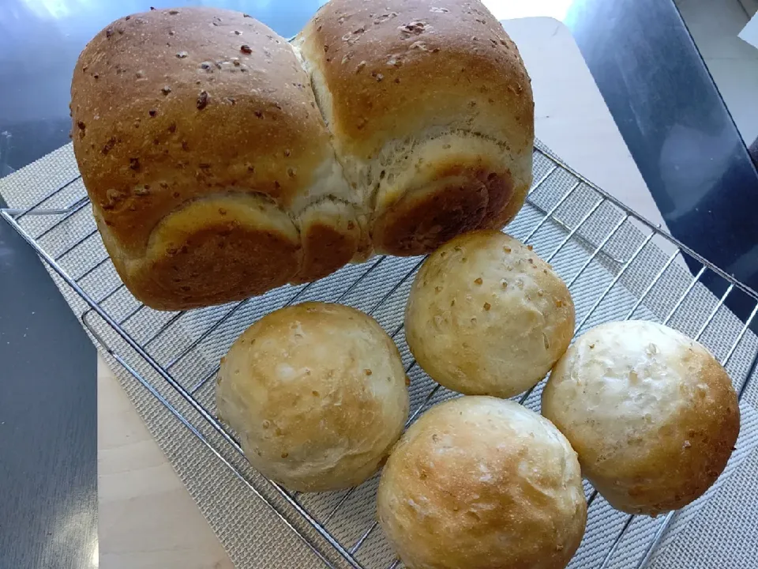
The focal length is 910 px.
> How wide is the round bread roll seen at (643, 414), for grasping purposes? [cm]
about 8.2 cm
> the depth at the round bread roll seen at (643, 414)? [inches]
about 14.7 in
